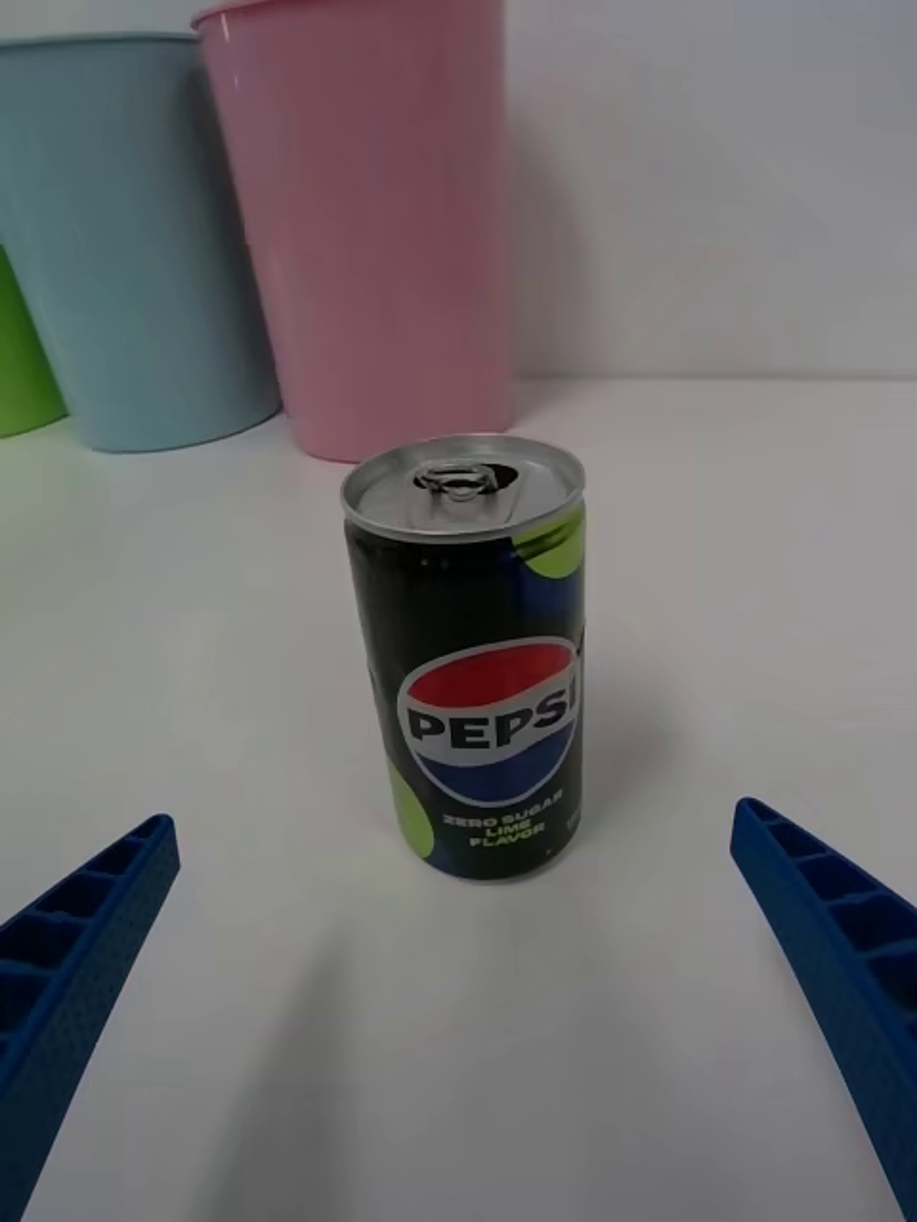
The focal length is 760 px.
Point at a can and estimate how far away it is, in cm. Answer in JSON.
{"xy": [469, 587], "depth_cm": 14.6}
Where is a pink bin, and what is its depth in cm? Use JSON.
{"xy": [371, 180], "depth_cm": 36.5}
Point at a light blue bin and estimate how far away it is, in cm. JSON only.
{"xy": [119, 214], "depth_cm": 42.5}
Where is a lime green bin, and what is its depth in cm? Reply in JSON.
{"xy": [39, 401], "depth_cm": 56.3}
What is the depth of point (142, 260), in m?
0.44
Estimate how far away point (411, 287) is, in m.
0.40
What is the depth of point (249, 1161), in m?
0.15
